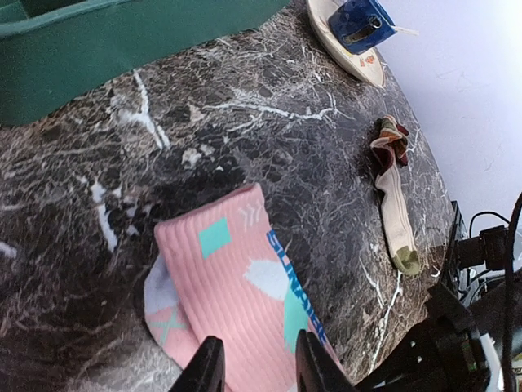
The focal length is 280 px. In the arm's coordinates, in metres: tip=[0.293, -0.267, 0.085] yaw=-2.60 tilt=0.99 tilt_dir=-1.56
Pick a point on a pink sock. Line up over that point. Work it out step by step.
Pink sock: pixel (241, 294)
Where the gripper would land: (193, 331)
Error right in the picture ~ 0.028 m
Error up in the picture ~ 0.020 m
Picture right, in the arm's axes = (cos(yaw), sin(yaw)) = (cos(-2.60), sin(-2.60)) = (-0.857, -0.516)
Picture up, in the arm's axes = (-sin(yaw), cos(yaw)) = (0.516, -0.857)
Move = error right * picture right + error up * picture up = 0.028 * (-0.857, -0.516) + 0.020 * (0.516, -0.857) = (-0.014, -0.032) m
Target = tip + move = (0.293, -0.267) + (-0.014, -0.032) = (0.279, -0.299) m
Length of the move = sqrt((-0.014)**2 + (-0.032)**2) = 0.035 m
Lined up before moving (within 0.02 m)? 0.035 >= 0.02, so no
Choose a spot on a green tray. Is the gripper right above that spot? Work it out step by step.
Green tray: pixel (64, 46)
Where the gripper would land: (193, 331)
Error right in the picture ~ -0.091 m
Error up in the picture ~ 0.105 m
Picture right, in the arm's axes = (cos(yaw), sin(yaw)) = (cos(-2.60), sin(-2.60)) = (-0.857, -0.516)
Picture up, in the arm's axes = (-sin(yaw), cos(yaw)) = (0.516, -0.857)
Move = error right * picture right + error up * picture up = -0.091 * (-0.857, -0.516) + 0.105 * (0.516, -0.857) = (0.132, -0.043) m
Target = tip + move = (0.293, -0.267) + (0.132, -0.043) = (0.425, -0.310) m
Length of the move = sqrt(0.132**2 + (-0.043)**2) = 0.139 m
Lined up (within 0.02 m)? 0.139 >= 0.02, so no
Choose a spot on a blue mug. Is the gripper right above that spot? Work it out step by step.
Blue mug: pixel (361, 24)
Where the gripper would land: (193, 331)
Error right in the picture ~ 0.203 m
Error up in the picture ~ 0.380 m
Picture right, in the arm's axes = (cos(yaw), sin(yaw)) = (cos(-2.60), sin(-2.60)) = (-0.857, -0.516)
Picture up, in the arm's axes = (-sin(yaw), cos(yaw)) = (0.516, -0.857)
Move = error right * picture right + error up * picture up = 0.203 * (-0.857, -0.516) + 0.380 * (0.516, -0.857) = (0.022, -0.430) m
Target = tip + move = (0.293, -0.267) + (0.022, -0.430) = (0.315, -0.697) m
Length of the move = sqrt(0.022**2 + (-0.430)**2) = 0.431 m
Lined up (within 0.02 m)? 0.431 >= 0.02, so no
